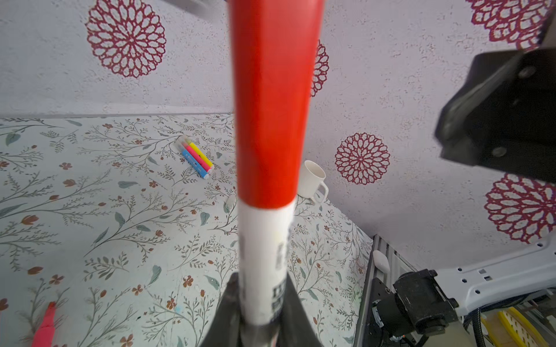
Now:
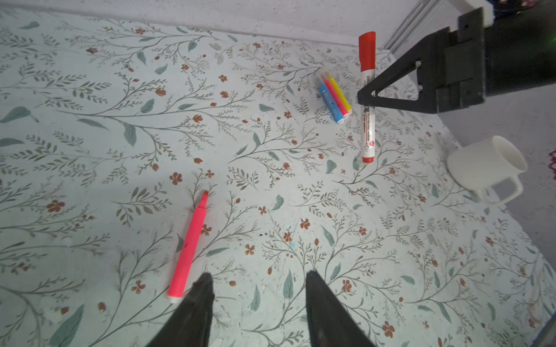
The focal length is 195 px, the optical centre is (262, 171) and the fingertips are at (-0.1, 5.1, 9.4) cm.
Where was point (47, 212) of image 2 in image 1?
out of view
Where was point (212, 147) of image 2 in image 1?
[57, 246]
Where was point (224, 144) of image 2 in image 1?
[75, 237]
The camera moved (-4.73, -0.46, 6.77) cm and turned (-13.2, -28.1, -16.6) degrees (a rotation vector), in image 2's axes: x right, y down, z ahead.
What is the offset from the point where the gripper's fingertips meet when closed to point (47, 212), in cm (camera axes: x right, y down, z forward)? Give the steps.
In image 1: out of view, so can't triangulate
Depth by eye ≈ 21.5 cm
Right of the camera ≈ -23.7 cm
Down from the camera ≈ 4.2 cm
Offset = (right, down, depth) - fingertips = (-23.7, 4.2, 21.5) - (-0.1, 5.1, 9.4) = (-23.6, -0.9, 12.1) cm
Between the fingers? no
